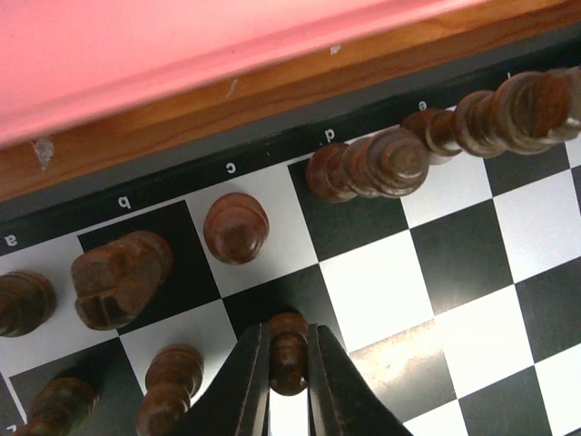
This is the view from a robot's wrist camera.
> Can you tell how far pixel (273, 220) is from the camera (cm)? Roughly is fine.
11
